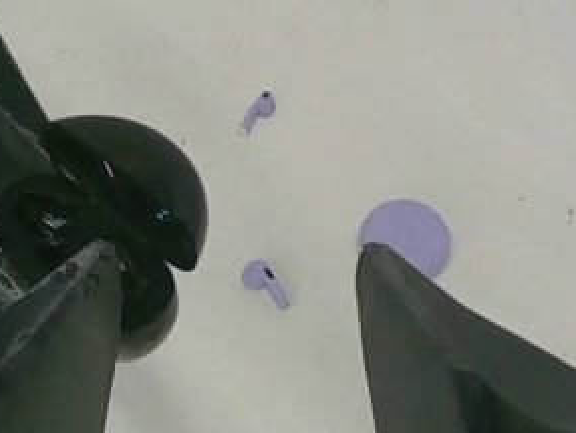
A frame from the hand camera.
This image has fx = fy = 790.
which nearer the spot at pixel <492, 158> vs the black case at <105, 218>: black case at <105, 218>
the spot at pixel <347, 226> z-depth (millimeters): 455
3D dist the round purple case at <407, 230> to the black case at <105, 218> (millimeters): 283
